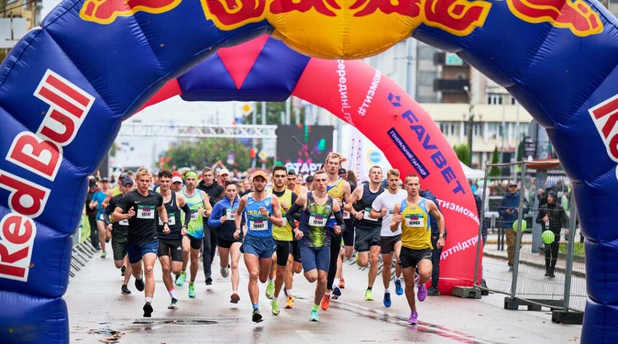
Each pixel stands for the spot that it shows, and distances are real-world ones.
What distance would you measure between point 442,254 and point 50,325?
27.6 ft

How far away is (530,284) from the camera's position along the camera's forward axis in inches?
557

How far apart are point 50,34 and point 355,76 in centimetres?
751

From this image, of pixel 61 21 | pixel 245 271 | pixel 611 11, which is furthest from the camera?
pixel 611 11

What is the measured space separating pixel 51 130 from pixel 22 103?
1.17 ft

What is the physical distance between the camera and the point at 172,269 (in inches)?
566

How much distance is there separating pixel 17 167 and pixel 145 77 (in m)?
1.42

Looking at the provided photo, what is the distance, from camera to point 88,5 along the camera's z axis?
912 centimetres

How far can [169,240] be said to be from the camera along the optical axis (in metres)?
14.1

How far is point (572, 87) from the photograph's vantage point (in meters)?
9.57

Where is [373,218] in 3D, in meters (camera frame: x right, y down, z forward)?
(0.93, 0.66, 14.20)

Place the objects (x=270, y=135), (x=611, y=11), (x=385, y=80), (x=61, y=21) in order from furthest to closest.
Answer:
(x=270, y=135)
(x=611, y=11)
(x=385, y=80)
(x=61, y=21)

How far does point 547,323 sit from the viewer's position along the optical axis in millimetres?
12688

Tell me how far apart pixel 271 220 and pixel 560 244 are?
13.0ft

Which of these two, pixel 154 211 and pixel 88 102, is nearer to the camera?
pixel 88 102

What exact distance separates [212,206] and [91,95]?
8760 millimetres

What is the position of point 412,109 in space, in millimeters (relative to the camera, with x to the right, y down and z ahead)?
(1662, -1008, 15969)

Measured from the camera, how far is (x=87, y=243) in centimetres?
2594

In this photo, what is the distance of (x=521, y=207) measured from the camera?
569 inches

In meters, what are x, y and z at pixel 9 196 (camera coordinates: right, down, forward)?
(-2.69, 0.22, 8.95)

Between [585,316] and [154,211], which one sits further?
[154,211]

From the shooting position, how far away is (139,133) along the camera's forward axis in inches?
2539

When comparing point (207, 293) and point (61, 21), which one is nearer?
point (61, 21)
